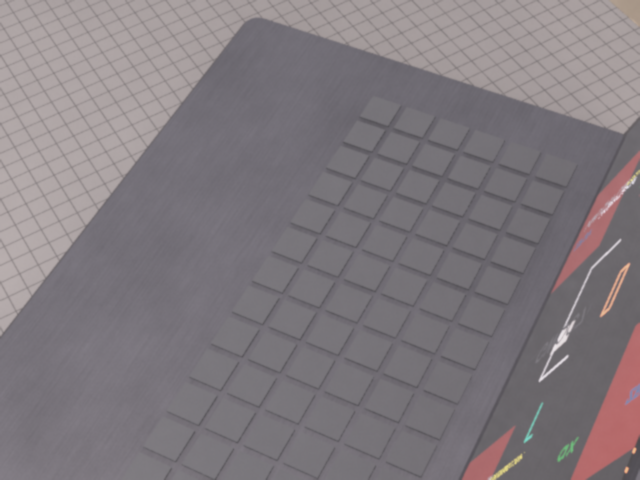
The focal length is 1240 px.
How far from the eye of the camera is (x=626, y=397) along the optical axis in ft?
1.138

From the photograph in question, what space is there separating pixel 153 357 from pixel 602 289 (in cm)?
20.4

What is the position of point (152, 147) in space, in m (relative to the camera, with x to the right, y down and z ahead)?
(-0.085, -0.047, 0.626)

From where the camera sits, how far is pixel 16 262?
1.968 ft

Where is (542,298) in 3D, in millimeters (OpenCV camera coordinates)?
(101, 26, 559)

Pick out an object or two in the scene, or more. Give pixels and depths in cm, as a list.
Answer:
- laptop (341, 288): 56.6 cm

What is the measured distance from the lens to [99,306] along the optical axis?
0.567 m

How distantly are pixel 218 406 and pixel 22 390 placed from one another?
8.8cm

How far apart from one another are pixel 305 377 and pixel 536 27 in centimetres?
26.2

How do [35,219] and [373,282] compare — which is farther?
[35,219]

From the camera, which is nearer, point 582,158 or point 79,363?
point 79,363

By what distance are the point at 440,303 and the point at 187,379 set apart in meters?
0.118

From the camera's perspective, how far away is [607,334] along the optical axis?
41.0 cm

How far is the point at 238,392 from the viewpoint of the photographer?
1.755 ft

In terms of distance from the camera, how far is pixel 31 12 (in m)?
0.710

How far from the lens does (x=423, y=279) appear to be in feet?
1.861

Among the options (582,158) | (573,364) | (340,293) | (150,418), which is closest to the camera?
(573,364)

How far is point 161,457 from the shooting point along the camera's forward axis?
0.519m
